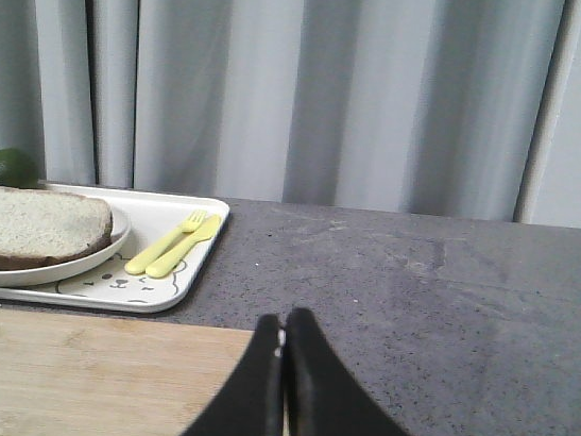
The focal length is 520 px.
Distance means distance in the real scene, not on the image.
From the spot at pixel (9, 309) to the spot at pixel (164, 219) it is 10 inches.
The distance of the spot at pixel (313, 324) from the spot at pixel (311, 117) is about 25 inches.
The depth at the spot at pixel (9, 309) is 17 inches.
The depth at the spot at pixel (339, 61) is 28 inches.
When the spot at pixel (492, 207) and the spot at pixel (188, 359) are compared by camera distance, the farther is the spot at pixel (492, 207).
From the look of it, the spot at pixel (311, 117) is 29 inches from the camera.
